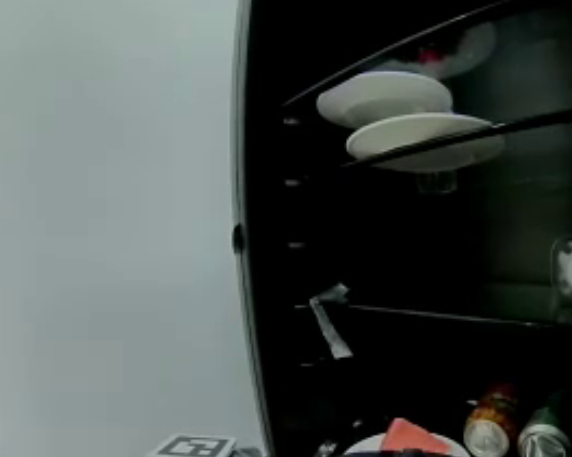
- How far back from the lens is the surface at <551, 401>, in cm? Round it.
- 25 cm from the camera.
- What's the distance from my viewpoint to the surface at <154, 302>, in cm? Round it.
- About 61 cm.
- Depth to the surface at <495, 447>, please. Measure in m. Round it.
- Approximately 0.26 m.
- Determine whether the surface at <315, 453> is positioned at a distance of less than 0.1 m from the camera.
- No.
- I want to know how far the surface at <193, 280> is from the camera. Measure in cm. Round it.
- Maybe 64 cm.
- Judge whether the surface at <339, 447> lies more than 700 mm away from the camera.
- No.
